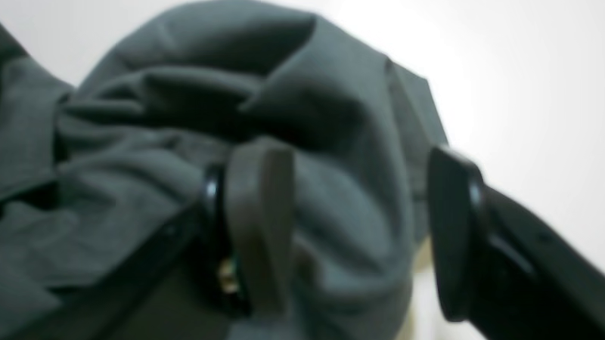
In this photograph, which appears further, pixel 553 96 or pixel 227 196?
pixel 553 96

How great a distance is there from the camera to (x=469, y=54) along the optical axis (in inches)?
8.30

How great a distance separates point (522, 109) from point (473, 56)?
0.124 ft

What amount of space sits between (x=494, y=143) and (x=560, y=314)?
0.497 feet

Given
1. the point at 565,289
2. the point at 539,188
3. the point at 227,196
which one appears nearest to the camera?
the point at 565,289

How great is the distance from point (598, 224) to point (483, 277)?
13.7 cm

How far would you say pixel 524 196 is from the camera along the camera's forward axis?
0.614 feet

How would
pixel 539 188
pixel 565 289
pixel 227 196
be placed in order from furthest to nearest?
pixel 539 188 → pixel 227 196 → pixel 565 289

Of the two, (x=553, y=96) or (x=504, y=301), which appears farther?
(x=553, y=96)

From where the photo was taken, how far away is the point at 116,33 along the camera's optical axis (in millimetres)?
249

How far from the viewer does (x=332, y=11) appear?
0.231 m

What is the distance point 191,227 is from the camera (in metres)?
0.090

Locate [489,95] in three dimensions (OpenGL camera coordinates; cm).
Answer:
(9.5, 3.8, -20.3)

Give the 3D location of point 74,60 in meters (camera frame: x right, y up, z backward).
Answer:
(-0.121, 0.058, -0.249)

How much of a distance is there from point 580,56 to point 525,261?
0.181 metres

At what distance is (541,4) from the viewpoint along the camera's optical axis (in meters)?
0.211

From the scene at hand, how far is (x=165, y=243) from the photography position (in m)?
0.085

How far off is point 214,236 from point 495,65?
180 mm

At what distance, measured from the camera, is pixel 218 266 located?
3.56 inches

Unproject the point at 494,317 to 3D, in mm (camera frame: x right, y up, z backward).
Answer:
(40, -31, -81)

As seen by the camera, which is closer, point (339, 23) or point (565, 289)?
point (565, 289)

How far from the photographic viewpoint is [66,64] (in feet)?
0.817
